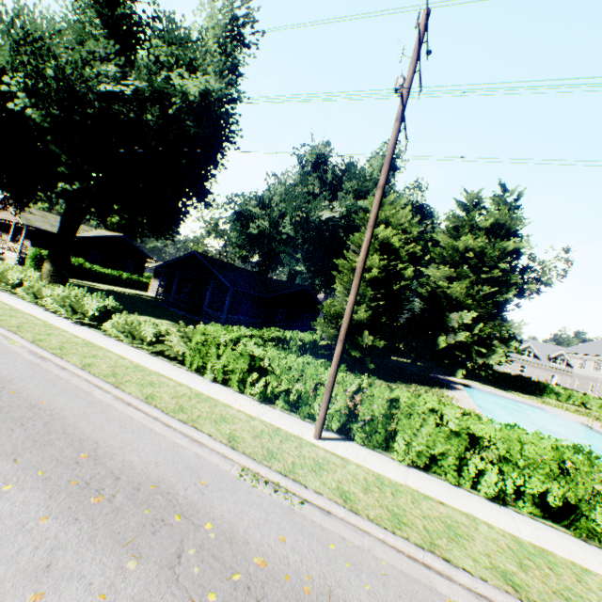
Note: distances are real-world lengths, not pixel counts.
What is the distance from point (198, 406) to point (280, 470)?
123 inches

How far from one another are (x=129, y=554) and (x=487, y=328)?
37746 mm

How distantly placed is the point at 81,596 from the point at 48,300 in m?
15.9

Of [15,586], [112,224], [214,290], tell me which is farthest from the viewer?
[112,224]

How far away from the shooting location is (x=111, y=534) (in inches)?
148

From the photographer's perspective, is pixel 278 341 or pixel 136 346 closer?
pixel 136 346

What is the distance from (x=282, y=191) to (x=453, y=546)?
4213cm

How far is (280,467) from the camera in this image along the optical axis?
613cm

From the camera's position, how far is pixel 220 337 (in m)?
10.4

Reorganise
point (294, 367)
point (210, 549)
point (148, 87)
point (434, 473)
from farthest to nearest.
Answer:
point (148, 87), point (294, 367), point (434, 473), point (210, 549)

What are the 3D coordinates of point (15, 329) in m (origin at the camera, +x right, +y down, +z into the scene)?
(-9.87, 0.99, 10.41)

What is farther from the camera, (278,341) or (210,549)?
(278,341)

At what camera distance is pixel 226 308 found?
80.8 feet

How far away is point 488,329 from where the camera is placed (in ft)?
109

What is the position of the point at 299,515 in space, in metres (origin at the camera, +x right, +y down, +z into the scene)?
(-0.02, 3.58, 5.02)

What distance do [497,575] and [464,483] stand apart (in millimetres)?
3233

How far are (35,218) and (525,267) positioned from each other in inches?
2233

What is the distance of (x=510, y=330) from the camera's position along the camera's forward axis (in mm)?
33000

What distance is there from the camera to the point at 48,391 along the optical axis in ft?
22.8

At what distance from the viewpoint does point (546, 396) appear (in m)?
40.1

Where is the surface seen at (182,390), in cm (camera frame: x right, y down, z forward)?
(-349, 263, 882)

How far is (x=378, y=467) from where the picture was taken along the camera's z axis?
7281 millimetres

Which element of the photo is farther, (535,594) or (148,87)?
(148,87)
